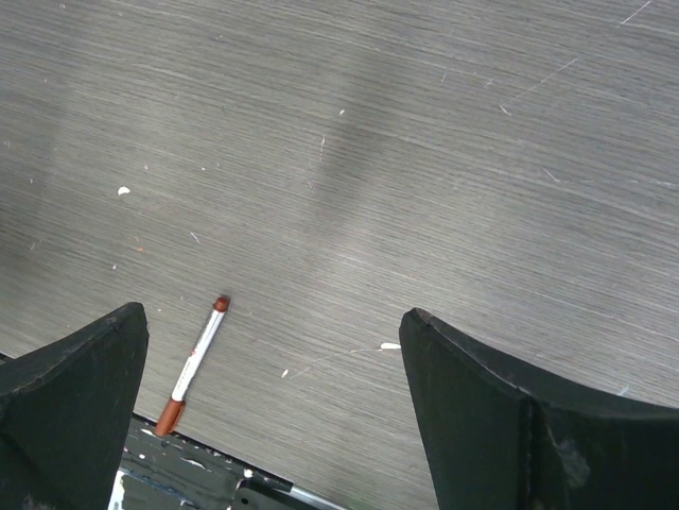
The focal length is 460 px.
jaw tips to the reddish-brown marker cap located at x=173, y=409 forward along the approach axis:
0.068m
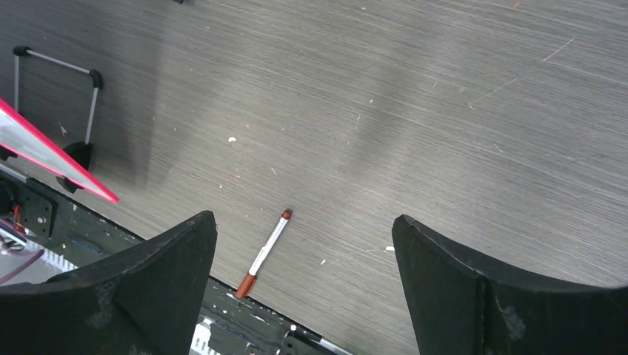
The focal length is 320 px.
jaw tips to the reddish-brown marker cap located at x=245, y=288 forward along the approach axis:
0.079m
